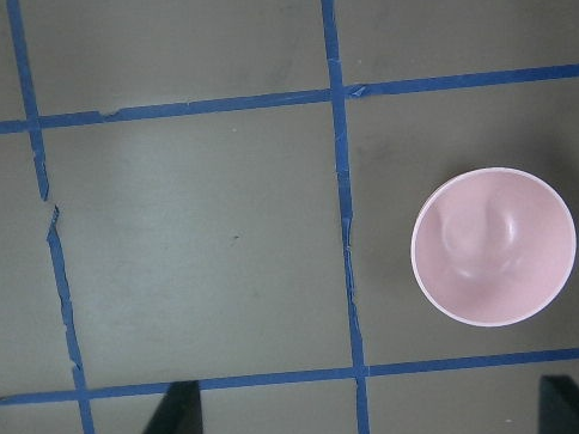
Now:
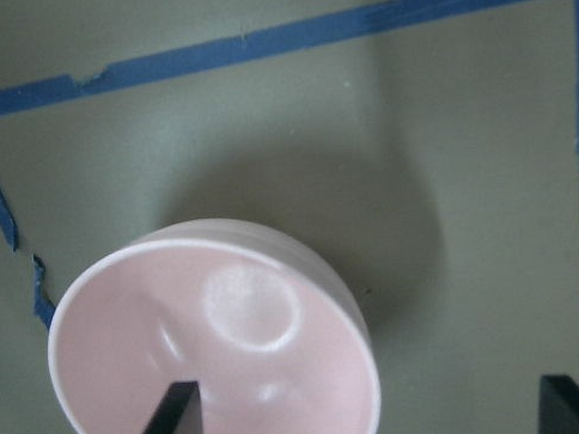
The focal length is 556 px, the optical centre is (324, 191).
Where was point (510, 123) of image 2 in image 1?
[305, 155]
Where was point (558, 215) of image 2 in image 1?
[327, 201]
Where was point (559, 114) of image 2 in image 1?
[326, 152]
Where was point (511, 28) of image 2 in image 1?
[305, 112]
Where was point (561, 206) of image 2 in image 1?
[329, 197]
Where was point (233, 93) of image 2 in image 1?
[179, 128]
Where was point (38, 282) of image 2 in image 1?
[53, 222]
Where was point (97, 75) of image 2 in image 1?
[113, 113]
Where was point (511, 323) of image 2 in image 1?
[306, 259]
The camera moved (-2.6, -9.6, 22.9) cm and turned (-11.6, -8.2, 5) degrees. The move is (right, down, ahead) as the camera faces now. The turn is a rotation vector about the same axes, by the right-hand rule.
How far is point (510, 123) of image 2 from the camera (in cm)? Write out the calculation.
In image 1: (305, 155)
Lens distortion: small
Without the rotation = (305, 155) rotated by (11.6, 8.2, -5) degrees = (377, 37)
Shift in x = 377 - 510 = -133 px
Pixels from centre = 377 - 324 = 53 px
Depth = (focal length · move right - pixels from centre · move ahead) / shift = (556 · (-2.6) - 53 · 22.9) / (-133) = (-1445.6 - 1213.7) / (-133) = -2659.3 / (-133) = 20.0 cm
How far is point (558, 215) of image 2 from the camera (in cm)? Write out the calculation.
In image 1: (327, 201)
Lens distortion: small
Without the rotation = (327, 201) rotated by (11.6, 8.2, -5) degrees = (404, 83)
Shift in x = 404 - 558 = -154 px
Pixels from centre = 404 - 324 = 80 px
Depth = (focal length · move right - pixels from centre · move ahead) / shift = (556 · (-2.6) - 80 · 22.9) / (-154) = (-1445.6 - 1832) / (-154) = -3277.6 / (-154) = 21.3 cm
